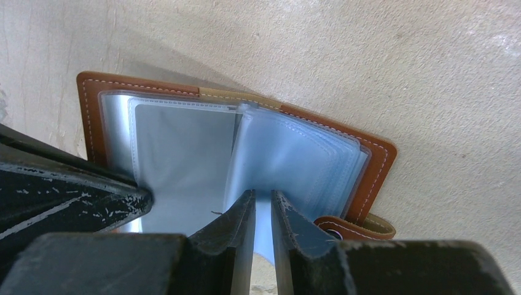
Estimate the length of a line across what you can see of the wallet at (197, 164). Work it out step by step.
True span ≈ 14.9 cm
Opposite edges: (85, 142), (373, 200)
Span in pixels = √((373 − 85)² + (200 − 142)²) = 294 px
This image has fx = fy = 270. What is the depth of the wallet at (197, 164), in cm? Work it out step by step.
Distance from the camera = focal length × true span / span in pixels = 270 × 14.9 / 294 = 13.7 cm
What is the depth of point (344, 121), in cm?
12.5
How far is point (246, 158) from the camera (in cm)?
14.3
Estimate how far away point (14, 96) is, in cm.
24.0
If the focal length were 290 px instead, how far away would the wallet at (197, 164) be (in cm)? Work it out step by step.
Distance from the camera = focal length × true span / span in pixels = 290 × 14.9 / 294 = 14.7 cm
